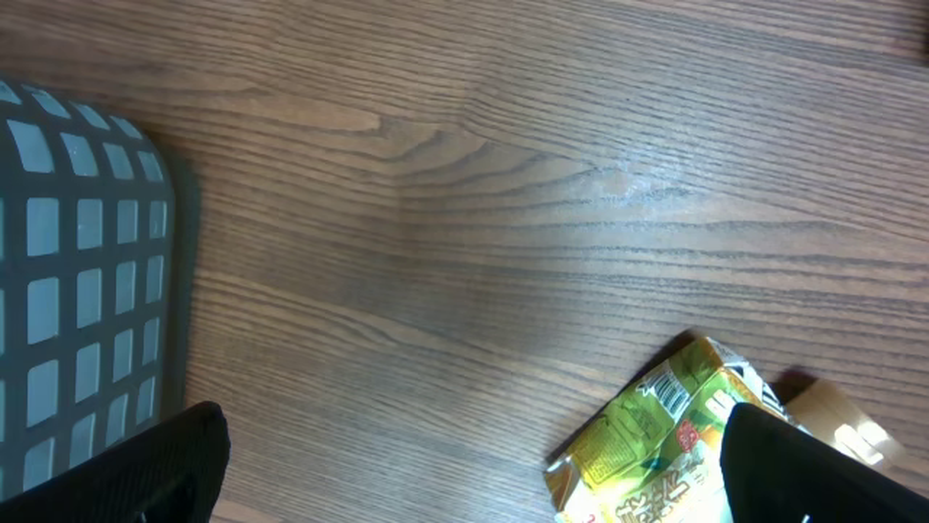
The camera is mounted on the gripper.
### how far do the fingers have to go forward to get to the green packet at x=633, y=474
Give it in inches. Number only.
4.3

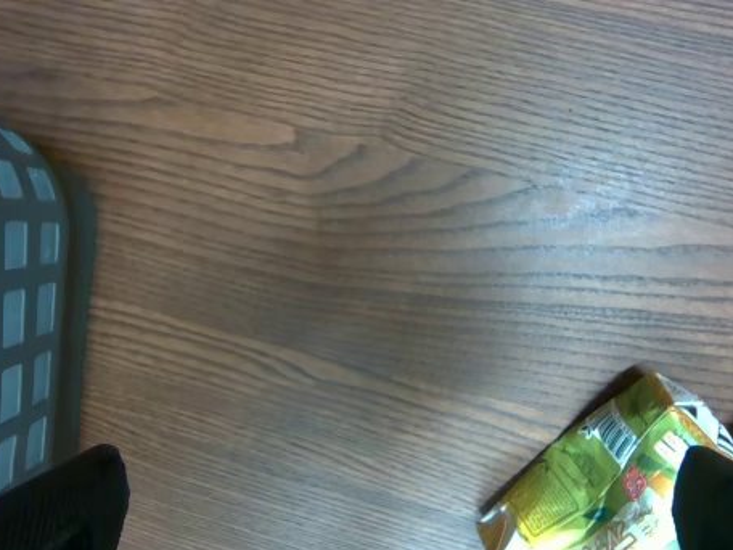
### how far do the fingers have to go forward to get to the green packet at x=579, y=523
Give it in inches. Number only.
4.3

